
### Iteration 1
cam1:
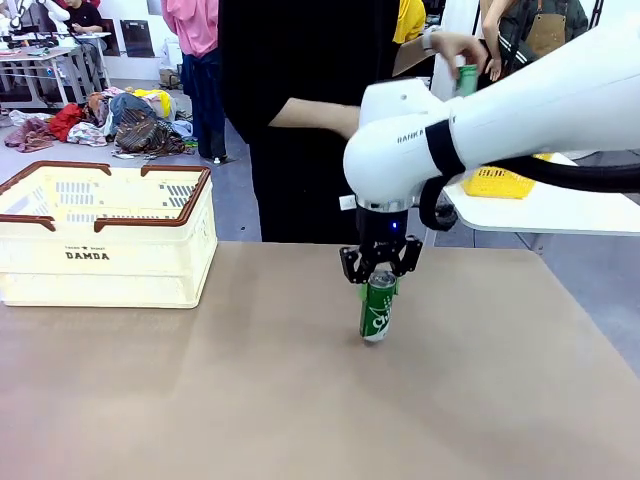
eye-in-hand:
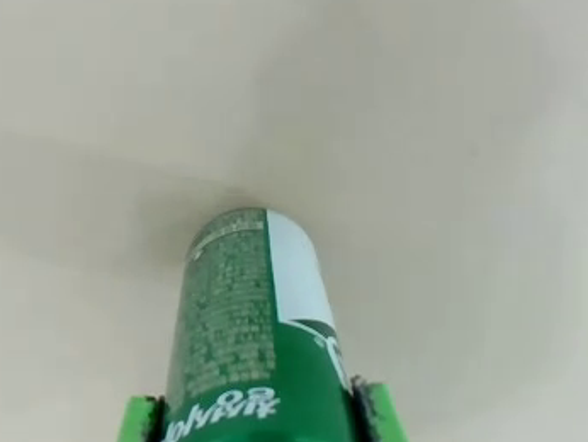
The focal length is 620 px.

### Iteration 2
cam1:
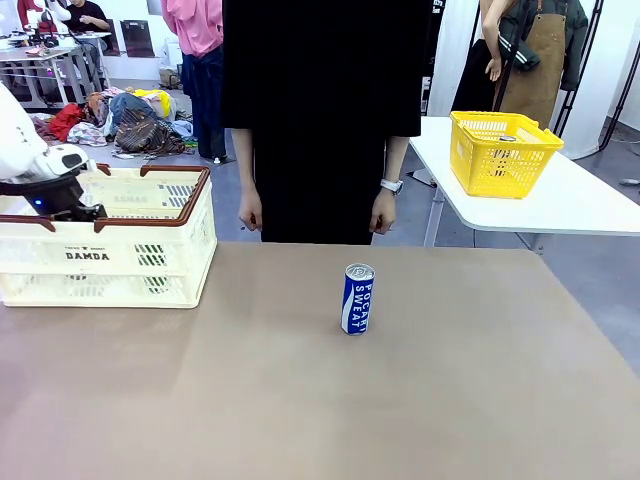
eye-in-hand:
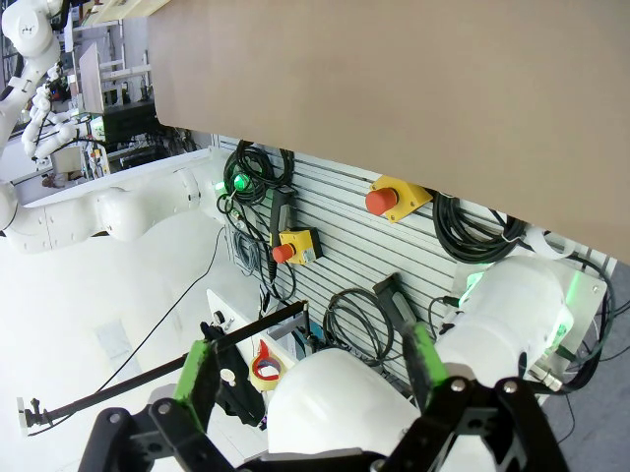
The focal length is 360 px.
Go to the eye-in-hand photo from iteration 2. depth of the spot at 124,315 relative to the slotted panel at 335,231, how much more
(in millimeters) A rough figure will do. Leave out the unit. 1141
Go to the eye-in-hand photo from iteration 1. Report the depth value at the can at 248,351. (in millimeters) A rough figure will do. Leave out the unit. 142

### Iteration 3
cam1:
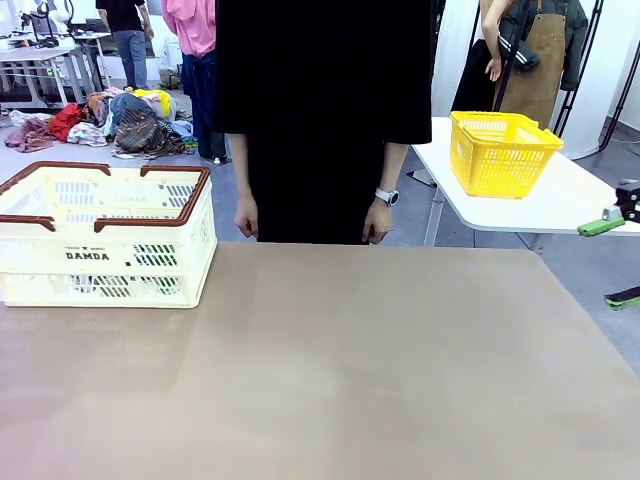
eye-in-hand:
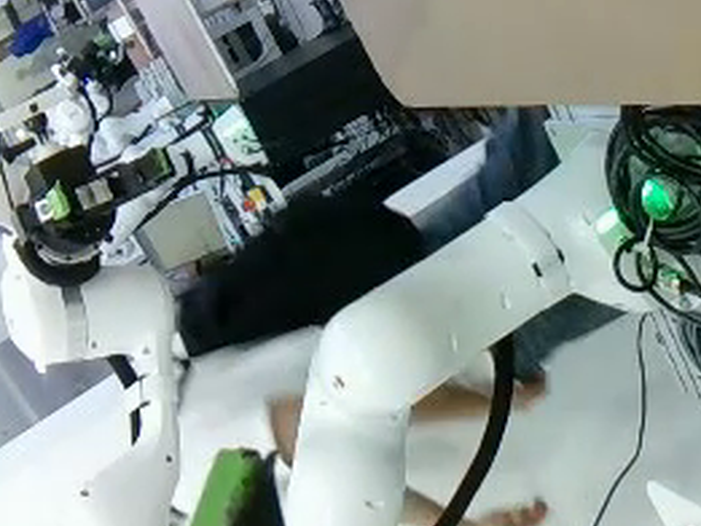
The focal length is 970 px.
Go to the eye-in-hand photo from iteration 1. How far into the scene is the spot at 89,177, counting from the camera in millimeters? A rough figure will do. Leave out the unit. 237
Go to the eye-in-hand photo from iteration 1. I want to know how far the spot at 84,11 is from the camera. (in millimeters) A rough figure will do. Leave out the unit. 210
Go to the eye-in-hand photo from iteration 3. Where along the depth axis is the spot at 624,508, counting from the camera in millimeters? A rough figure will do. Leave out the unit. 2202
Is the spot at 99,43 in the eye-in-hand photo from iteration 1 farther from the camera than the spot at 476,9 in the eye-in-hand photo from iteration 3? no
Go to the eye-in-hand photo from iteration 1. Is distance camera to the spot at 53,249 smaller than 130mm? no
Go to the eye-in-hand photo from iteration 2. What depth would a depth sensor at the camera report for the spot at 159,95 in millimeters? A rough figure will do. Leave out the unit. 898
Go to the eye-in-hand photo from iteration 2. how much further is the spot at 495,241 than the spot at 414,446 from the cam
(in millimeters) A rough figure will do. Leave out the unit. 404
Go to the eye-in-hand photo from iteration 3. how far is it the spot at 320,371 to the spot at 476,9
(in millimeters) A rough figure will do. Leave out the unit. 355
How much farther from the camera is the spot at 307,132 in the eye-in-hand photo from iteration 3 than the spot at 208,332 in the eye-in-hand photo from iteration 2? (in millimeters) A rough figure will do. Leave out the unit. 1849
